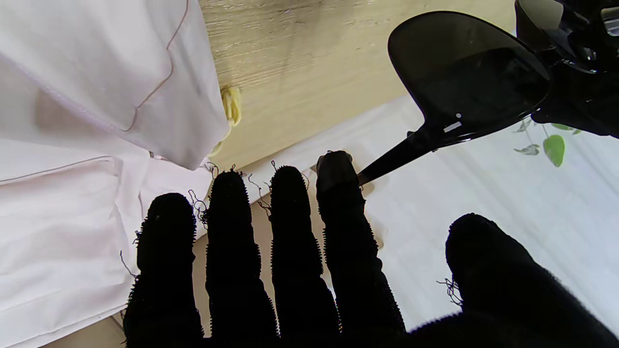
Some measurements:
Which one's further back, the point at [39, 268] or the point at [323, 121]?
The point at [323, 121]
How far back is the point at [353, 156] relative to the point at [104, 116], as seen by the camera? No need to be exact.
51cm
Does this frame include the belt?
No
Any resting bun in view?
No
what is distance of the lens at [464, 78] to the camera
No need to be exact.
10cm
